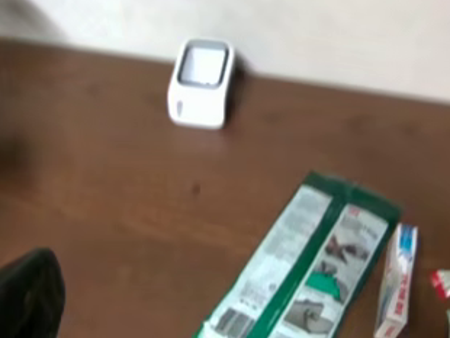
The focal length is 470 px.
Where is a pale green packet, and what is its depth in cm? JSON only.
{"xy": [269, 330], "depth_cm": 50.7}
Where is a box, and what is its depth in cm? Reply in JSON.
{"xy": [401, 251], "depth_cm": 54.3}
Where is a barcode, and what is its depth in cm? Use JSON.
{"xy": [232, 327], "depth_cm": 51.0}
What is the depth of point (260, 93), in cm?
81.4
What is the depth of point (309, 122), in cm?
76.7
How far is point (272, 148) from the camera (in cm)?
72.0
